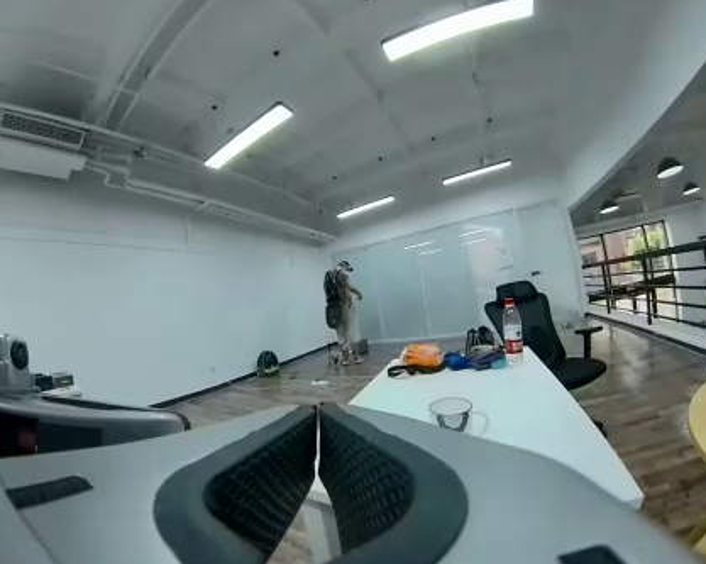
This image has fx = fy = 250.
### How far do you reckon pixel (259,288) is from pixel (442,149), in m? Round it. Answer in a sentence.
Pixel (442,149) lies at a distance from pixel (259,288) of about 4.3 m.

### how far pixel (408,116) from pixel (483,87)
In m, please. Round it. Answer in a sentence.
Pixel (408,116) and pixel (483,87) sit about 1.1 m from each other.

### How far back from the lens is pixel (259,288), in m? Round it. Answer in a sentence.
Measured from the camera, pixel (259,288) is 4.6 m away.

